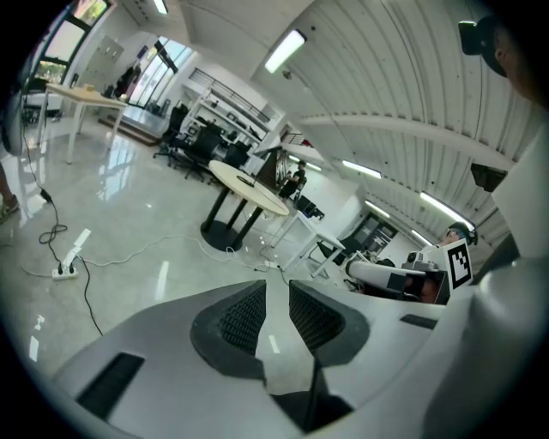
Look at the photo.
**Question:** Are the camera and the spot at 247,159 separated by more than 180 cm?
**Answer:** Yes

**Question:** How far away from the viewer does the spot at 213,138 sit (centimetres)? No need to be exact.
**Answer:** 233 cm

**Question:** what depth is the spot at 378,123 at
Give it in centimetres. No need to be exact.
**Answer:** 144 cm

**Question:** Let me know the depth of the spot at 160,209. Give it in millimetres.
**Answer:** 1174 mm

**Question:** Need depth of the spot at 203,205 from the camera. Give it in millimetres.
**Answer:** 1828 mm

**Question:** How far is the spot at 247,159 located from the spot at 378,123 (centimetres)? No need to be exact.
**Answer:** 337 cm

